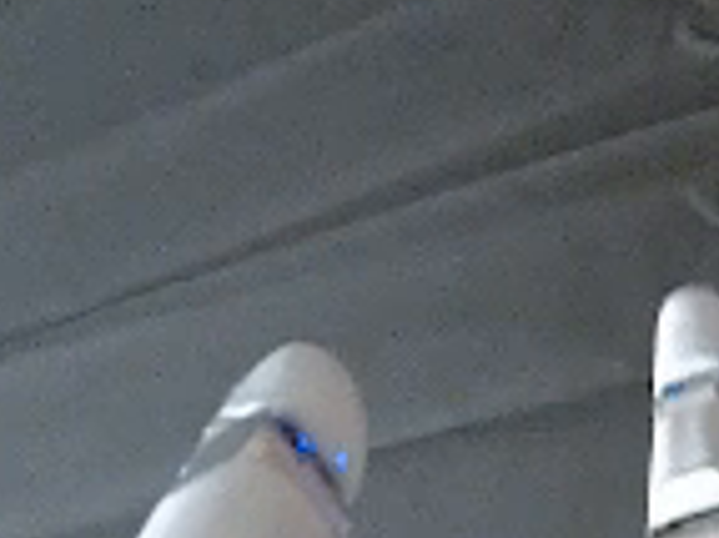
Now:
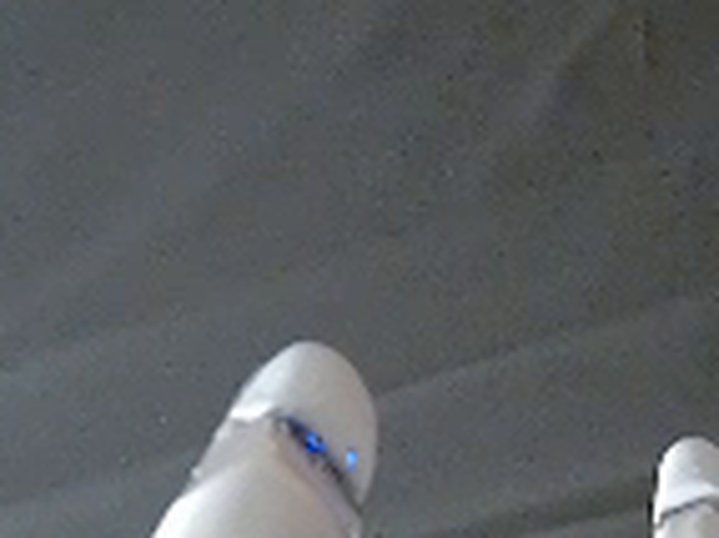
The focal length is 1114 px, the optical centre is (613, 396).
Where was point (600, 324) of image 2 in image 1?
out of view
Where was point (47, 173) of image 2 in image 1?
out of view
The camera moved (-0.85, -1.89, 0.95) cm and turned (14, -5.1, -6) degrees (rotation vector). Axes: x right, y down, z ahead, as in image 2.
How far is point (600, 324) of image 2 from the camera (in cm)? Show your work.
In image 1: out of view, so can't triangulate
Estimated depth ≈ 54.0 cm
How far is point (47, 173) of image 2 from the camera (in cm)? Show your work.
In image 1: out of view, so can't triangulate
Estimated depth ≈ 67.1 cm
